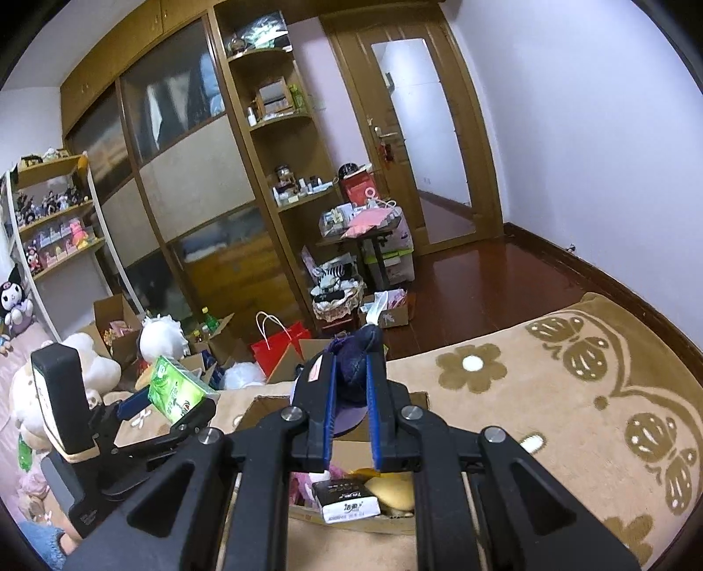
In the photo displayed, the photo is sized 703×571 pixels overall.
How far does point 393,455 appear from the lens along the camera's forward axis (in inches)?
2.52

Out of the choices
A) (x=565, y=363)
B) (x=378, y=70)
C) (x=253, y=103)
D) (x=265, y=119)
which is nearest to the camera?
(x=565, y=363)

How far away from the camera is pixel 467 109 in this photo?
149.6 cm

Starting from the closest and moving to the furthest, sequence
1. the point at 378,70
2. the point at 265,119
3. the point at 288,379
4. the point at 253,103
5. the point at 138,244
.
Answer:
the point at 288,379 → the point at 265,119 → the point at 253,103 → the point at 138,244 → the point at 378,70

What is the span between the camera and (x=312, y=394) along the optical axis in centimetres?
9.2

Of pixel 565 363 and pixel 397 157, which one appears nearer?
pixel 565 363

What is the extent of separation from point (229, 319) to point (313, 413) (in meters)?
1.227

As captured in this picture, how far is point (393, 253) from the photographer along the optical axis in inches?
60.80

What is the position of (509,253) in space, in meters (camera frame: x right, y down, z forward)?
(1.123, -0.269, 1.666)

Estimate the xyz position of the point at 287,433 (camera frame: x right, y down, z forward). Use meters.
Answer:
(-0.019, 0.041, 0.070)

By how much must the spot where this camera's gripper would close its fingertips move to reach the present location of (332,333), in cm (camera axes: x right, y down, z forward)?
(-9.2, 16.9, 121.0)

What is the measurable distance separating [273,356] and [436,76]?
2.048 meters

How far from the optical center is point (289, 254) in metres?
1.328

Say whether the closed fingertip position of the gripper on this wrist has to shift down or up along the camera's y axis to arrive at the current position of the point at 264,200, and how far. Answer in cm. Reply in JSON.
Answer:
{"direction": "up", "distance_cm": 47.6}

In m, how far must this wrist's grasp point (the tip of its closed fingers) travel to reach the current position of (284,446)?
0.067

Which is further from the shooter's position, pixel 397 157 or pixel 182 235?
pixel 397 157

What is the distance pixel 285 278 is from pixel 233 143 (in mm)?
774

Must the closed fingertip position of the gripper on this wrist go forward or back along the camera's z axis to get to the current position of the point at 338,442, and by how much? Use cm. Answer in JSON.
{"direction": "forward", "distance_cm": 23.3}

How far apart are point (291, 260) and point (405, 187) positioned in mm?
977

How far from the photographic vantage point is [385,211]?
116.0cm

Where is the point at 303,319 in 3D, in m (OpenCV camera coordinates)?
(-0.253, 0.152, 1.449)

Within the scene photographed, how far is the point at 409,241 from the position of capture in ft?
5.080

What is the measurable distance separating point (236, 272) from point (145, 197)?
2.414 feet

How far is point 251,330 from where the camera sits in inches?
62.03

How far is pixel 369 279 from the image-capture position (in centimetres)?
163.8

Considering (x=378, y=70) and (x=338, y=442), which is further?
(x=378, y=70)

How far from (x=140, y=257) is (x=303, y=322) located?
1.134m
